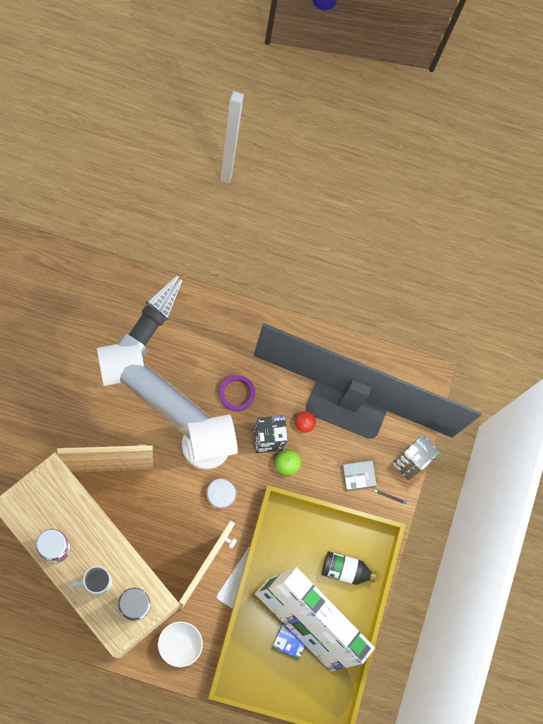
I'd like the distance from the camera to the box near [270, 434]. Report lengths in meters. Tell me briefly.
Somewhere near 3.92 m.
Where along the depth axis is the surface at [317, 529], counting from the camera? Report lengths in meters. Answer in a sentence.
It's 4.07 m away.
What depth would a depth sensor at the camera report for the surface at [213, 300]? Report lengths in meters. Tell me briefly.
Roughly 4.19 m.
Estimate the distance that separates the surface at [128, 465] and the jar near [134, 604]. Report lengths in meters. Tell me briefly.
~0.55 m
Quick check: how far is the box near [270, 434] from the surface at [216, 438]? Report lengths in meters. Tell me briefly.
Close to 0.26 m.
What's the camera depth reading for the surface at [216, 438]? Report lengths in meters. Answer in a sentence.
The camera is 3.71 m from the surface at [216, 438].
Depth reading at the surface at [279, 671]? Report lengths in meters. Tell me briefly.
3.98 m.
Camera distance of the surface at [128, 465]? Report lengths in meters. Answer in a sentence.
I'd say 3.97 m.
